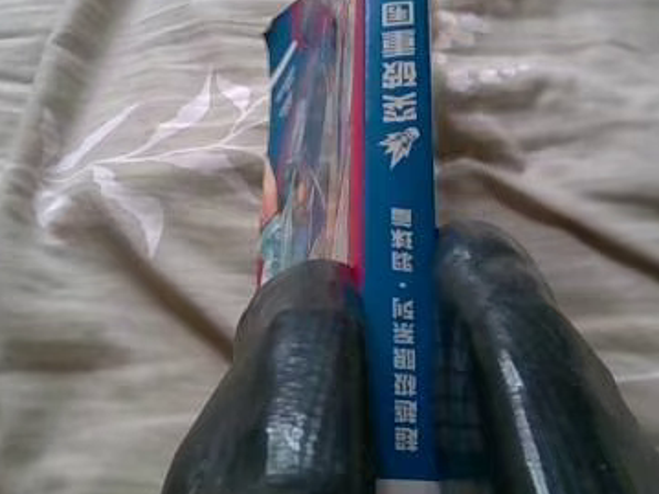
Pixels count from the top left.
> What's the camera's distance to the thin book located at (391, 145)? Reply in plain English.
In camera coordinates, the thin book located at (391, 145) has a depth of 97 millimetres.
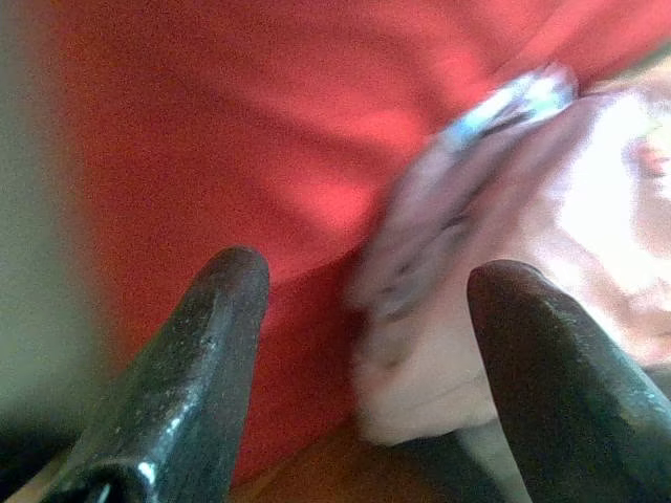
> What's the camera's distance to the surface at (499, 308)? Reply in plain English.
In camera coordinates, the surface at (499, 308) has a depth of 88 millimetres.
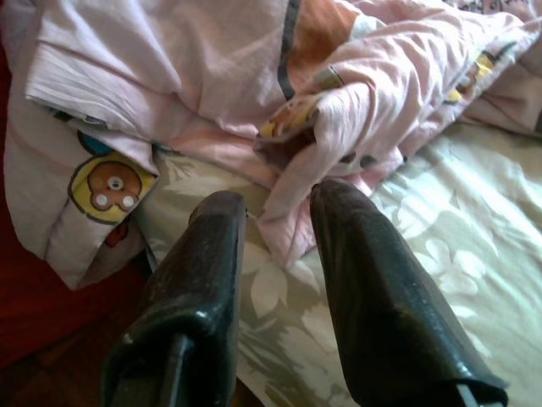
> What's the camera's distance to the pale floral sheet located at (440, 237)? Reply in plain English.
In camera coordinates, the pale floral sheet located at (440, 237) has a depth of 270 millimetres.
